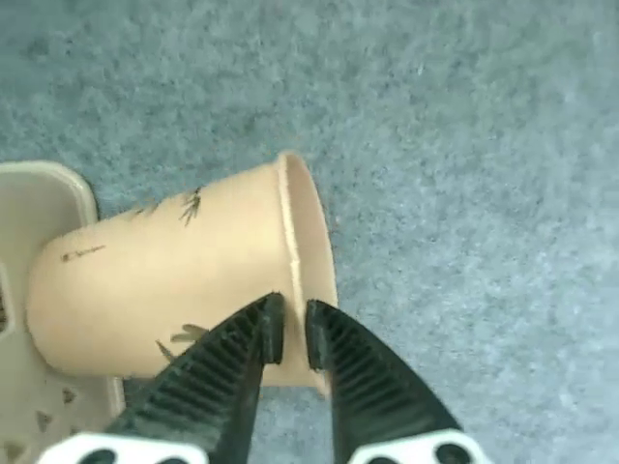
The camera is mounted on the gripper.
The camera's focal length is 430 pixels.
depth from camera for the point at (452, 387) Somewhere near 186 millimetres.
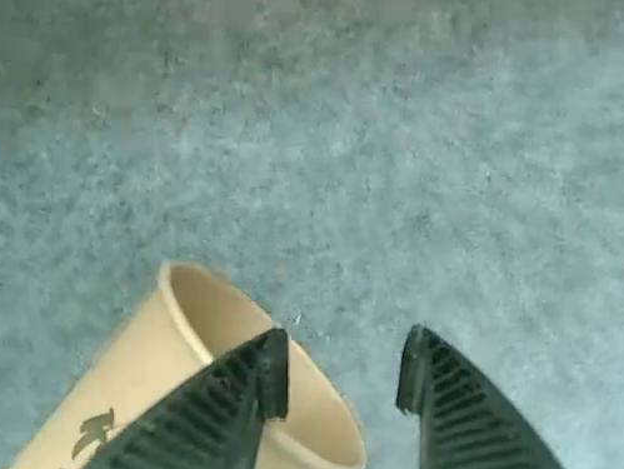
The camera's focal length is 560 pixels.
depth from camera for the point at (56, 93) Somewhere near 211 millimetres.
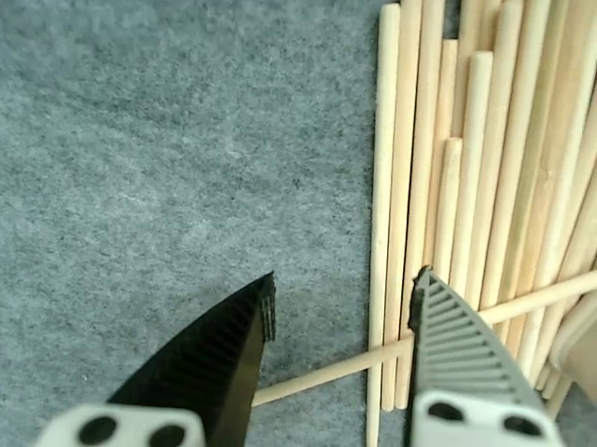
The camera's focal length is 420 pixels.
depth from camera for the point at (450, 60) Somewhere near 117 millimetres.
